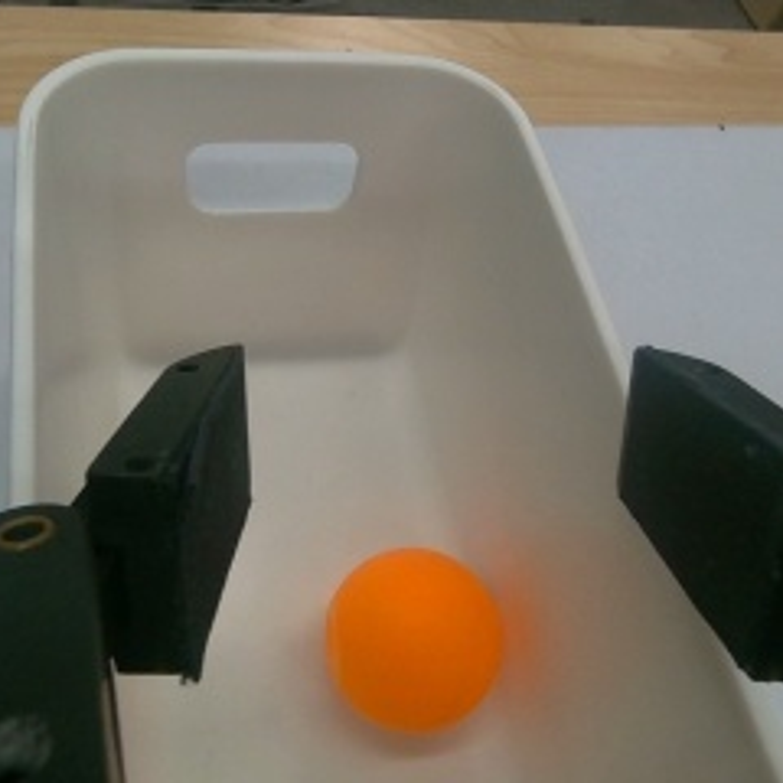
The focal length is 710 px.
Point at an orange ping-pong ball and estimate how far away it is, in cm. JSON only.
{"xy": [415, 634], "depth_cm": 16.2}
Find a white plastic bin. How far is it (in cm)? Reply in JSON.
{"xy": [406, 301], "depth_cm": 20.8}
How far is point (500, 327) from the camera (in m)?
0.162
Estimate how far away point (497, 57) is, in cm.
35.6
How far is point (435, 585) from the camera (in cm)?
16.8
